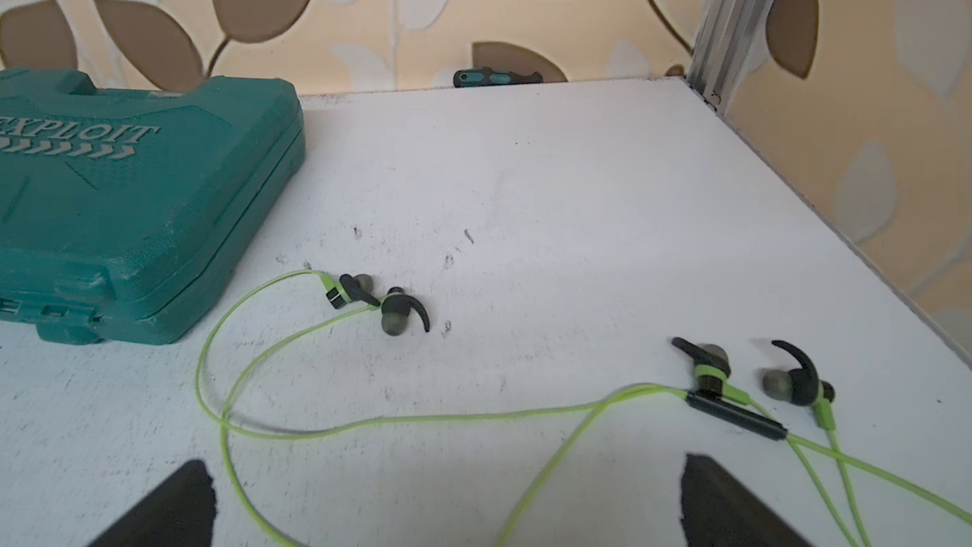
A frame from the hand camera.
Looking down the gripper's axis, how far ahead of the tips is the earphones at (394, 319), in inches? 5.2 in
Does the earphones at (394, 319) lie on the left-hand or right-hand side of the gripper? left
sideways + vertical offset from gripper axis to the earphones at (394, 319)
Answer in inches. left: 1.0 in and down: 2.4 in
